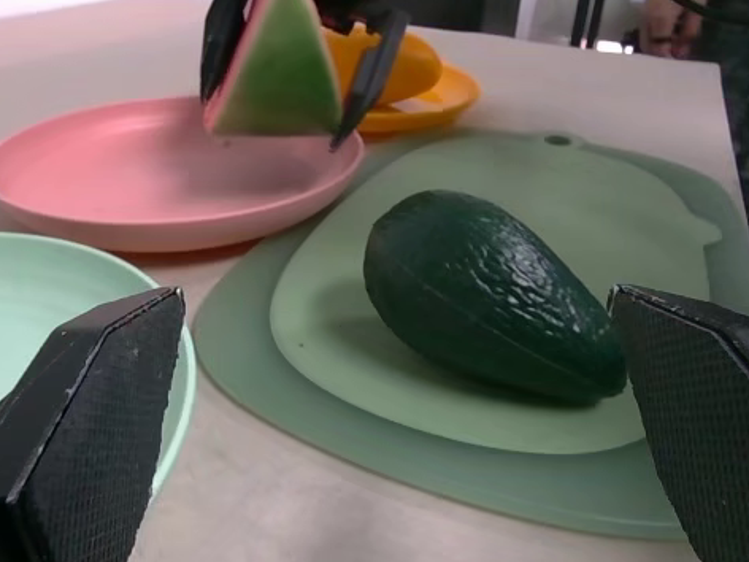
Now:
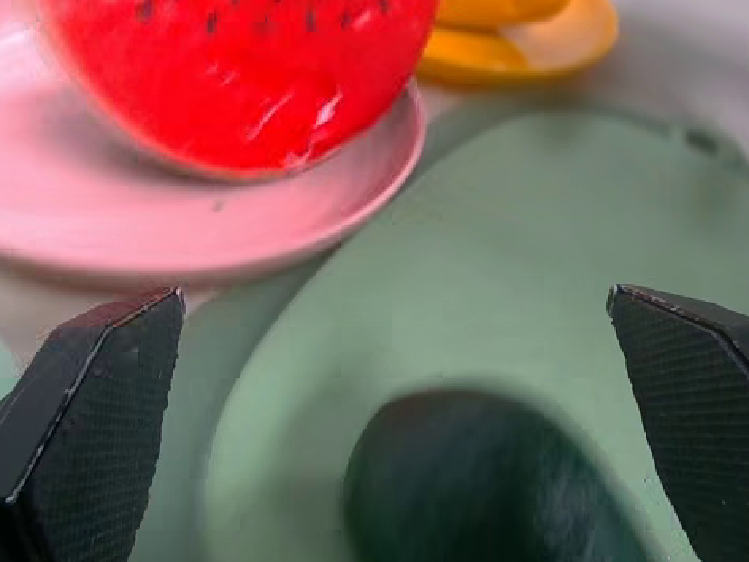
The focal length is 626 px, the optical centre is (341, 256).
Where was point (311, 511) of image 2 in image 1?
[346, 335]
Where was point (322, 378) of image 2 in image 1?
[332, 279]
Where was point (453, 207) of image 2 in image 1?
[393, 194]
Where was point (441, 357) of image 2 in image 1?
hidden
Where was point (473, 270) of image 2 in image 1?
hidden
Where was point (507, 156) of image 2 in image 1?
[422, 165]
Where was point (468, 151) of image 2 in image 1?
[395, 167]
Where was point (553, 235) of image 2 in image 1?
hidden
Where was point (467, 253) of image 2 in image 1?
hidden
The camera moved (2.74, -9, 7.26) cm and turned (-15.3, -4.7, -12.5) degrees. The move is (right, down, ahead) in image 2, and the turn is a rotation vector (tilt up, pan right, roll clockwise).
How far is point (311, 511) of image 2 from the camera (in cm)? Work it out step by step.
Match in image 1: (346, 335)
Lens distortion: small
With the camera's turn undone = (346, 335) rotated by (15.3, 4.7, 12.5) degrees = (398, 173)
Shift in y = 173 − 511 = -338 px
Pixels from centre = 173 − 256 = -83 px
Depth = (focal length × move down − pixels from centre × move ahead) ÷ shift = (626 × (-9) − (-83) × 7.26) ÷ (-338) = (-5634 − (-602.58)) ÷ (-338) = -5031.42 ÷ (-338) = 14.9 cm
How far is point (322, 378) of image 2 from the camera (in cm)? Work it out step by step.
Match in image 1: (332, 279)
Lens distortion: small
With the camera's turn undone = (332, 279) rotated by (15.3, 4.7, 12.5) degrees = (397, 114)
Shift in y = 114 − 378 = -264 px
Pixels from centre = 114 − 256 = -142 px
Depth = (focal length × move down − pixels from centre × move ahead) ÷ shift = (626 × (-9) − (-142) × 7.26) ÷ (-264) = (-5634 − (-1030.92)) ÷ (-264) = -4603.08 ÷ (-264) = 17.4 cm
